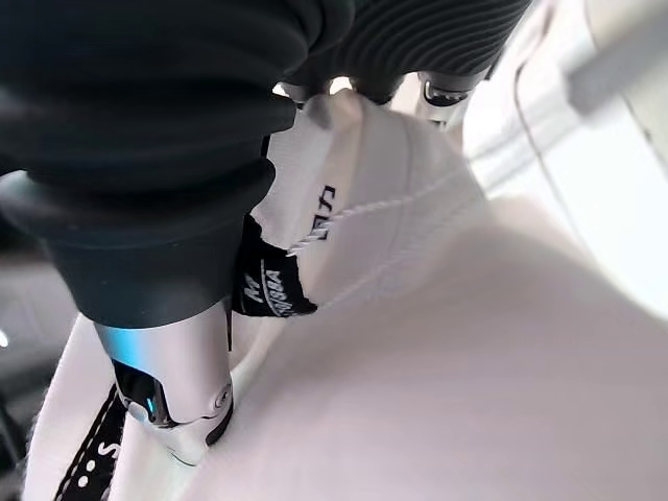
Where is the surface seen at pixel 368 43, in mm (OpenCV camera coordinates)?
(13, -60, 90)

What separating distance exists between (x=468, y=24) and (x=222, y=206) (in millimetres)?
81

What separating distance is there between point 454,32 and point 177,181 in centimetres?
8.1

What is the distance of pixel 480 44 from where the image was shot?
9.5 centimetres

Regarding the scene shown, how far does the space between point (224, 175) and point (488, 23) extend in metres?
0.087

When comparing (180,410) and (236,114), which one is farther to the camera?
(180,410)

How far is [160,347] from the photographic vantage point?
3.02 inches

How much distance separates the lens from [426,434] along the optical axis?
10.6 cm

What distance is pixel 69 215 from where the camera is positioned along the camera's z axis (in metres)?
0.052

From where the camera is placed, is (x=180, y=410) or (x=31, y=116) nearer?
(x=31, y=116)

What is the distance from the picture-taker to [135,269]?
0.287ft

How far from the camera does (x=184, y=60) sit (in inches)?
1.74

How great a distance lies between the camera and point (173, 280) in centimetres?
9.1

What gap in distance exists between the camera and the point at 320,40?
0.199ft

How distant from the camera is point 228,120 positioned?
0.172 ft

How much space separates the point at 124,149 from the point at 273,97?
0.027m

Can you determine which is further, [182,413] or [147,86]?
[182,413]

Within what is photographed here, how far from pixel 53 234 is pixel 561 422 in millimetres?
141

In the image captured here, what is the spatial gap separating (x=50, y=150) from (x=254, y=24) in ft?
0.126

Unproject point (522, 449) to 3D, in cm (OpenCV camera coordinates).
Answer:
(6.1, 5.5, 10.0)

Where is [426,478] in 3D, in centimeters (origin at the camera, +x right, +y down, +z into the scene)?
(3.1, 6.3, 9.8)
